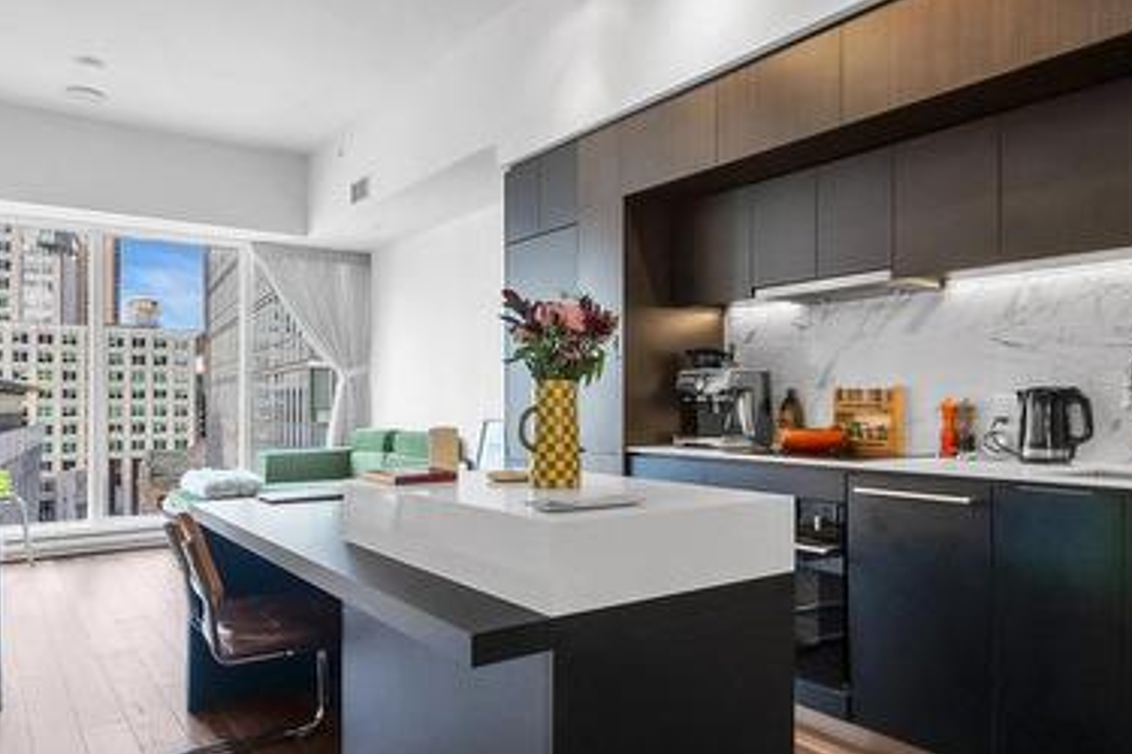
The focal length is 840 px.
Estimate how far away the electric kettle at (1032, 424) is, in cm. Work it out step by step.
Edge pixels: (988, 426), (1095, 425)
Actual size ≈ 35.3 cm
Size in pixels = √((1095 − 988)² + (426 − 425)²) = 107 px
Depth = focal length × actual size / size in pixels = 840 × 35.3 / 107 = 277.1 cm
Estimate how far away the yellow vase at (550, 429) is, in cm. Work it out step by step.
Edge pixels: (552, 379), (555, 491)
Actual size ≈ 24.8 cm
Size in pixels = √((555 − 552)² + (491 − 379)²) = 112 px
Depth = focal length × actual size / size in pixels = 840 × 24.8 / 112 = 186.0 cm
